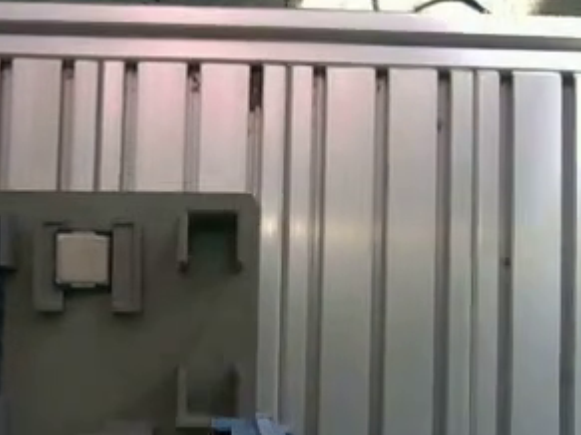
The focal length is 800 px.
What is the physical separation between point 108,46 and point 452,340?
286mm

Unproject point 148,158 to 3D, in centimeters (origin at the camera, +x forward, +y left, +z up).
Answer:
(50.1, 9.0, 3.7)

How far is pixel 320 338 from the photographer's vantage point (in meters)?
0.496

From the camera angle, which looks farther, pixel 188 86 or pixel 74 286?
pixel 188 86

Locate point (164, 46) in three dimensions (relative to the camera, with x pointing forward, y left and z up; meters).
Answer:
(0.513, 0.081, 0.108)

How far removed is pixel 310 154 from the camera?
1.685ft

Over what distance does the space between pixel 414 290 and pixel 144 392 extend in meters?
0.180

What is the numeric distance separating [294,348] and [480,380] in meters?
0.118

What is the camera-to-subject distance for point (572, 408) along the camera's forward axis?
0.504 metres

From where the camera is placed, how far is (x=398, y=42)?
0.533 metres

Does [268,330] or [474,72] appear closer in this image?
[268,330]

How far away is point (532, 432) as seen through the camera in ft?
1.638

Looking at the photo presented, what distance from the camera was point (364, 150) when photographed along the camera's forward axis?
51.6 centimetres

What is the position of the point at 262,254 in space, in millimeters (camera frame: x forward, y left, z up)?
(500, 18, -24)

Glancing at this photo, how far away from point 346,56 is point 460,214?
12.4 cm

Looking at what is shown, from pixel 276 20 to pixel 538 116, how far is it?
178mm

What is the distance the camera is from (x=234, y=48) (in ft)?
1.696

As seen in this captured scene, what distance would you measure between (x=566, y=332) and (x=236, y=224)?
8.62 inches

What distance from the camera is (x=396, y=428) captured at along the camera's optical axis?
0.491 meters

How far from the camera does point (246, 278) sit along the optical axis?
1.605 ft

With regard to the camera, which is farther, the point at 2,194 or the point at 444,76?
the point at 444,76
